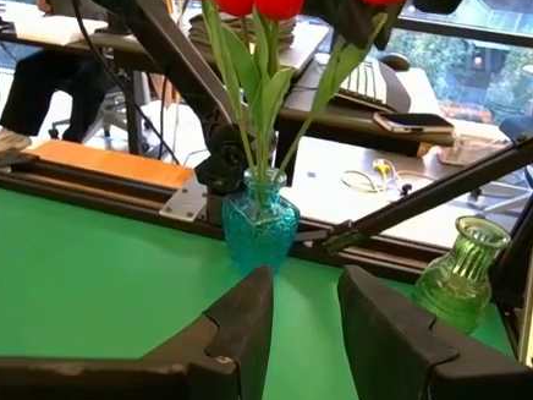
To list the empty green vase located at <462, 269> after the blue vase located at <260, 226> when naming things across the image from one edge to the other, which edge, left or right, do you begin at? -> left
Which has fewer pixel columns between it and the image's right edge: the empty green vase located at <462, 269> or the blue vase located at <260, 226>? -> the empty green vase
